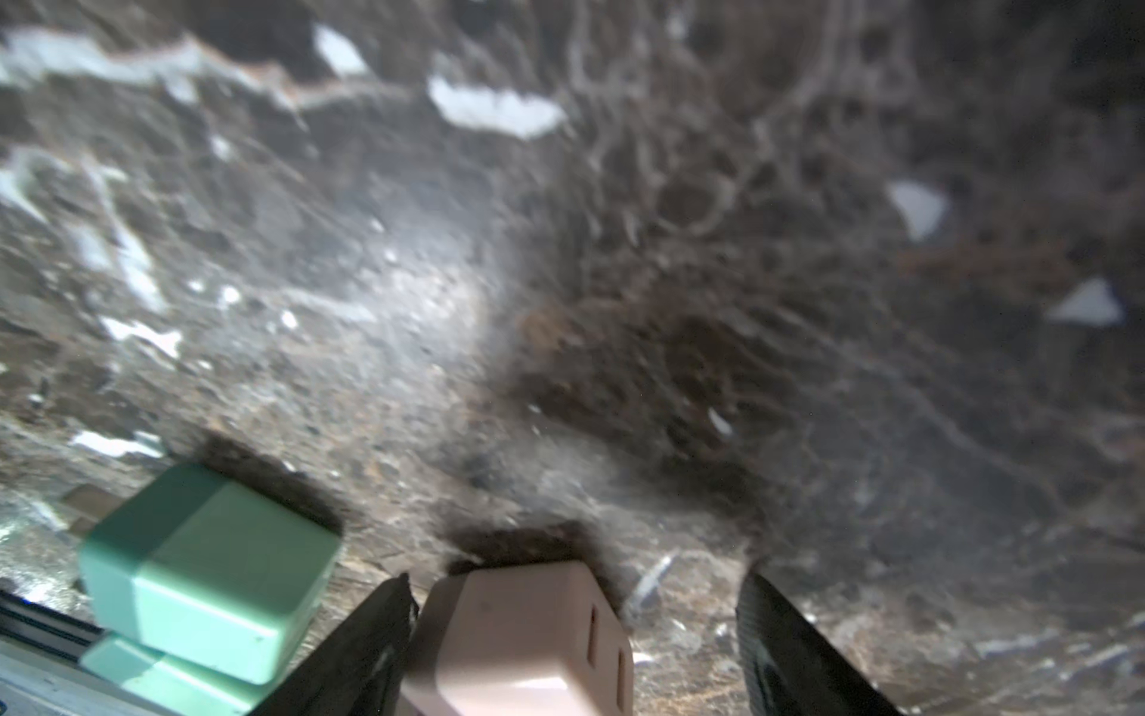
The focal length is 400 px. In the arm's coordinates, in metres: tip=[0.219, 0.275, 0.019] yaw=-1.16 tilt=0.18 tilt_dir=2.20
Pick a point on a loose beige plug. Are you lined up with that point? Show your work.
Loose beige plug: at (521, 638)
Where the gripper would land: (569, 592)
Offset right in the image ≈ -0.009 m
Offset up in the image ≈ 0.000 m
Image right, in the arm's axes = (cos(yaw), sin(yaw)) = (cos(-1.16), sin(-1.16)) = (0.399, -0.917)
Image up, in the arm's axes = (-sin(yaw), cos(yaw)) = (0.917, 0.399)
Move = offset right * image right + offset up * image up = -0.009 * (0.399, -0.917) + 0.000 * (0.917, 0.399) = (-0.004, 0.008) m
New position = tip + move = (0.219, 0.275) + (-0.004, 0.008) = (0.215, 0.283) m
Distance to move = sqrt((-0.004)^2 + 0.008^2) = 0.009 m
Lined up (within 0.02 m)? 0.009 < 0.02, so yes
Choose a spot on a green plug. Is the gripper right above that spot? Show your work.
Green plug: at (205, 569)
Where the gripper would land: (569, 592)
Offset right in the image ≈ -0.078 m
Offset up in the image ≈ 0.010 m
Image right, in the arm's axes = (cos(yaw), sin(yaw)) = (cos(-1.16), sin(-1.16)) = (0.399, -0.917)
Image up, in the arm's axes = (-sin(yaw), cos(yaw)) = (0.917, 0.399)
Move = offset right * image right + offset up * image up = -0.078 * (0.399, -0.917) + 0.010 * (0.917, 0.399) = (-0.022, 0.076) m
New position = tip + move = (0.219, 0.275) + (-0.022, 0.076) = (0.197, 0.351) m
Distance to move = sqrt((-0.022)^2 + 0.076^2) = 0.079 m
Lined up (within 0.02 m)? 0.079 >= 0.02, so no
